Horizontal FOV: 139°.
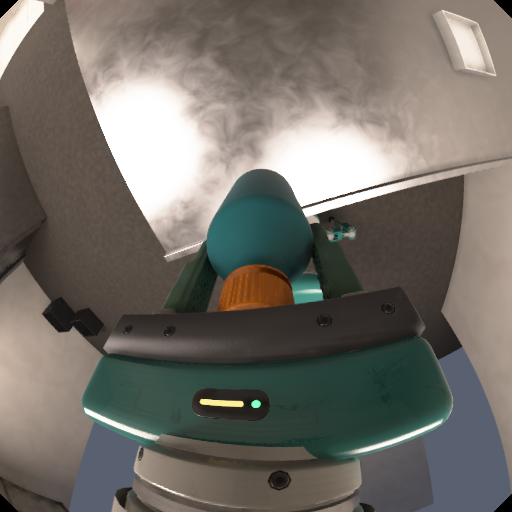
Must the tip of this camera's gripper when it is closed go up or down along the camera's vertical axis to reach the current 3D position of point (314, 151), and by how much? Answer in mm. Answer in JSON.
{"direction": "up", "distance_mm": 193}

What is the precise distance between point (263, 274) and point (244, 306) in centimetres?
1.8

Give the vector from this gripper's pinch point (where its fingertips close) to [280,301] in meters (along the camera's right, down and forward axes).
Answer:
(0.004, 0.025, -0.081)

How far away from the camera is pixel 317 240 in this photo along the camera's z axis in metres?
0.121

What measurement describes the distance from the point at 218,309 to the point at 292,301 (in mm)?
29

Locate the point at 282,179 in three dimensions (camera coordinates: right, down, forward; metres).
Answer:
(0.023, -0.068, 0.177)

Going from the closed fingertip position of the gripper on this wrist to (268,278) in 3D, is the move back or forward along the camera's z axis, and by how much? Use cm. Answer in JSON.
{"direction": "back", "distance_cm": 7.3}

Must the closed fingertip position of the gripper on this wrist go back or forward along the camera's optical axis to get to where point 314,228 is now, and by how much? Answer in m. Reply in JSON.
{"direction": "back", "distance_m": 0.020}

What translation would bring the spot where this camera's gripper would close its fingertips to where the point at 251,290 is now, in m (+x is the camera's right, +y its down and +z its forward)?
(-0.006, 0.022, -0.078)

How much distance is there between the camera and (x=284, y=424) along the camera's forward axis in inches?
1.34

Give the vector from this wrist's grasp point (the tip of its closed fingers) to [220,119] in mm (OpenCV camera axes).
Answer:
(-72, -249, 185)

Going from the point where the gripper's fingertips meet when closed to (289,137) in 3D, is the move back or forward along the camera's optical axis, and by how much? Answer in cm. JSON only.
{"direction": "forward", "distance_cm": 19.9}

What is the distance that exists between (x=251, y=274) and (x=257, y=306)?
0.67 inches

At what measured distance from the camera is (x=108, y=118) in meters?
0.321

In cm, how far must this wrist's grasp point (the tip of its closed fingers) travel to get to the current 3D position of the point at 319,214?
126.6

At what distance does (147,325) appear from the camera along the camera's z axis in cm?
6.8

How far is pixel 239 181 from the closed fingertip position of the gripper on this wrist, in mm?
59

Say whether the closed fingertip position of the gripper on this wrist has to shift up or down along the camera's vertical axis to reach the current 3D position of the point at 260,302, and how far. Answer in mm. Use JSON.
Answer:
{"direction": "down", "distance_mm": 25}

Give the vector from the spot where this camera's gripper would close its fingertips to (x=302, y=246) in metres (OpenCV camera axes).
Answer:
(0.020, 0.004, -0.041)

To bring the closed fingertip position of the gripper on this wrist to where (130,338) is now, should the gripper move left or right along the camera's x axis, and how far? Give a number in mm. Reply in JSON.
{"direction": "left", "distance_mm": 51}
